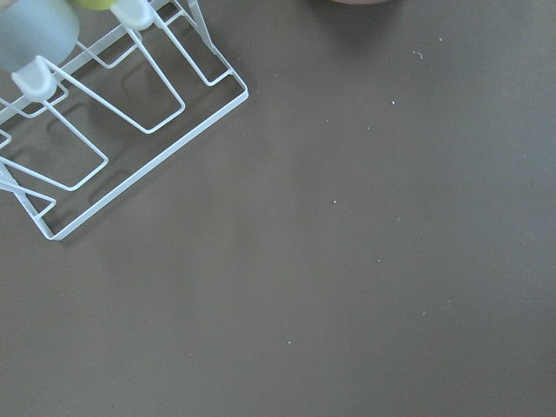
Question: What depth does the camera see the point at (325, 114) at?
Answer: Approximately 15.2 inches.

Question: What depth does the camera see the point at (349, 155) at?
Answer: Approximately 15.0 inches.

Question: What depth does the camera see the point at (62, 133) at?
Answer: Approximately 15.2 inches.

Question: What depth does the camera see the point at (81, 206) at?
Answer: Approximately 14.9 inches.

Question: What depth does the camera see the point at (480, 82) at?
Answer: Approximately 15.3 inches.

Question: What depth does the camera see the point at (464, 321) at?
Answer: Approximately 14.2 inches.

